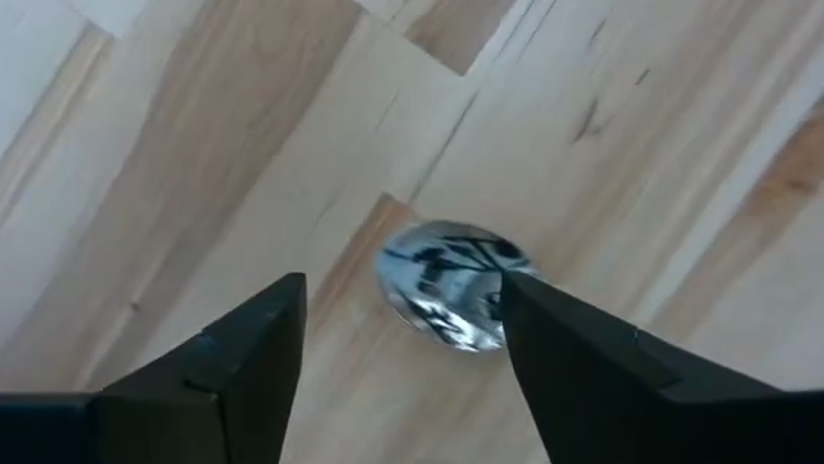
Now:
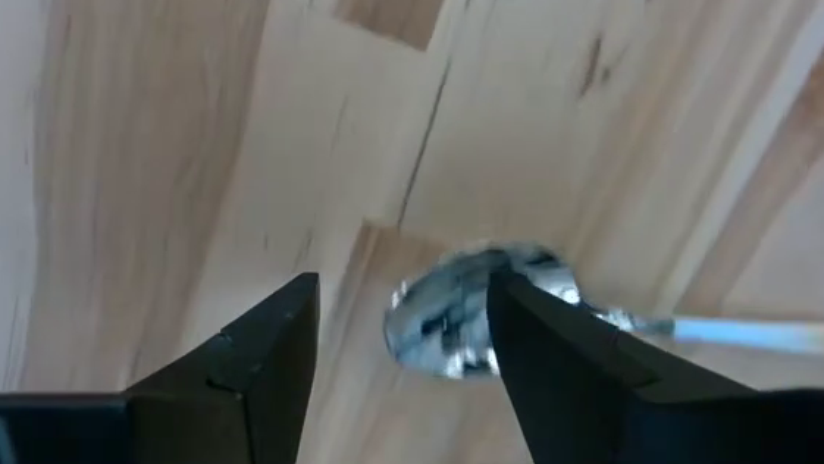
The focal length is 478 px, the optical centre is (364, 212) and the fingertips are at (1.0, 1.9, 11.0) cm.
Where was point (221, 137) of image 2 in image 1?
[296, 99]
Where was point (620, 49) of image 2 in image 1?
[609, 115]
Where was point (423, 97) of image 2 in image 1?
[453, 111]
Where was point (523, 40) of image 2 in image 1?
[537, 89]
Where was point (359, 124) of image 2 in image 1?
[399, 119]
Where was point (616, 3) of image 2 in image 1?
[611, 81]
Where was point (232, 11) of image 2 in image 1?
[335, 14]
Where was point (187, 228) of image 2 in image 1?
[244, 164]
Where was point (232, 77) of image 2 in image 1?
[320, 58]
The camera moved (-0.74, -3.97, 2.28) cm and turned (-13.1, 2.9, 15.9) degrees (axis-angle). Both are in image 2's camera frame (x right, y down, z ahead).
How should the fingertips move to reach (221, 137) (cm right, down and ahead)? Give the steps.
Same point in image 1: (296, 99)
Lens distortion: small
With the camera's turn undone = (296, 99) rotated by (13.1, -2.9, -15.9) degrees = (218, 4)
Shift in y = 4 - 137 = -133 px
Pixels from centre = 4 - 212 = -208 px
Depth = (focal length × move down - pixels from centre × move ahead) / shift = (478 × (-3.97) - (-208) × 2.28) / (-133) = (-1897.66 - (-474.24)) / (-133) = -1423.42 / (-133) = 10.7 cm
Right of the camera = (x - centre x) × depth / focal length = (221 - 364) × 10.7 / 478 = -3.2 cm
Down from the camera = (y - centre y) × depth / focal length = (137 - 212) × 10.7 / 478 = -1.7 cm
Offset = (right, down, depth) - fingertips = (-3.2, -1.7, 10.7) - (1.0, 1.9, 11.0) = (-4.2, -3.6, -0.3) cm
Between the fingers? no
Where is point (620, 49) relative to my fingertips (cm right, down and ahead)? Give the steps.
Same point in image 1: (609, 115)
Lens distortion: small
With the camera's turn undone = (609, 115) rotated by (13.1, -2.9, -15.9) degrees = (547, -68)
Shift in y = -68 - 49 = -117 px
Pixels from centre = -68 - 212 = -280 px
Depth = (focal length × move down - pixels from centre × move ahead) / shift = (478 × (-3.97) - (-280) × 2.28) / (-117) = (-1897.66 - (-638.4)) / (-117) = -1259.26 / (-117) = 10.8 cm
Right of the camera = (x - centre x) × depth / focal length = (620 - 364) × 10.8 / 478 = 5.8 cm
Down from the camera = (y - centre y) × depth / focal length = (49 - 212) × 10.8 / 478 = -3.7 cm
Offset = (right, down, depth) - fingertips = (5.8, -3.7, 10.8) - (1.0, 1.9, 11.0) = (4.8, -5.6, -0.2) cm
Between the fingers? no
